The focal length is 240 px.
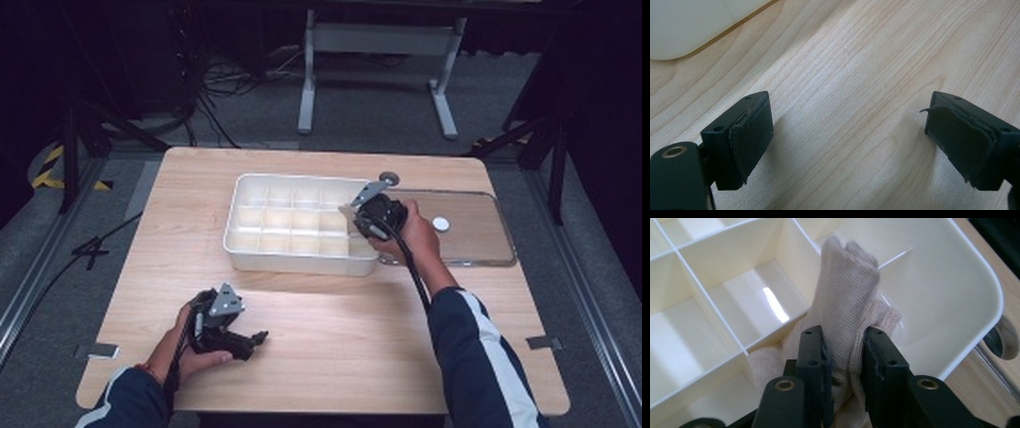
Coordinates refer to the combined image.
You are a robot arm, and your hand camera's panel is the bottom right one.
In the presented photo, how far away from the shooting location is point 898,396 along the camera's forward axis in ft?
0.247

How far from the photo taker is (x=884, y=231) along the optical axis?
17.0cm

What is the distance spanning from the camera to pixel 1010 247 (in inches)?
58.91

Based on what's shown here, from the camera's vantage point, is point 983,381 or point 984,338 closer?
point 983,381

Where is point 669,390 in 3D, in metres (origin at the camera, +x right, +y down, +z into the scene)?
(-0.091, 0.038, 0.125)

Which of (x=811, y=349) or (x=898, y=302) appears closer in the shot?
(x=811, y=349)

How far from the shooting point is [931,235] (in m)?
0.149

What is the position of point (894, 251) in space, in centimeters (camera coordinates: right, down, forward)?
(4.1, -5.0, 17.2)

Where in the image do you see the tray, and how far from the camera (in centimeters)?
(973,284), 14.2 centimeters

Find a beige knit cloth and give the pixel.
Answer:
(846, 301)

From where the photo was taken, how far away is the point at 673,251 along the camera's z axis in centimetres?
10.8

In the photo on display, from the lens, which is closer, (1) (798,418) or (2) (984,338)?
(1) (798,418)

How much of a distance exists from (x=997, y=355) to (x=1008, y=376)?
0.020m

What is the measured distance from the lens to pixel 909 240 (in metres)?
0.160

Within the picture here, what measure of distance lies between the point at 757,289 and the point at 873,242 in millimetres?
92

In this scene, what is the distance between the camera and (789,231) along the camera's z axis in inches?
5.75

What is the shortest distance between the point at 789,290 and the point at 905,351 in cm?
9.7

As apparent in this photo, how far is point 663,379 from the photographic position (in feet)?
0.415

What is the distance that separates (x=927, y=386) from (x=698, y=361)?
126mm
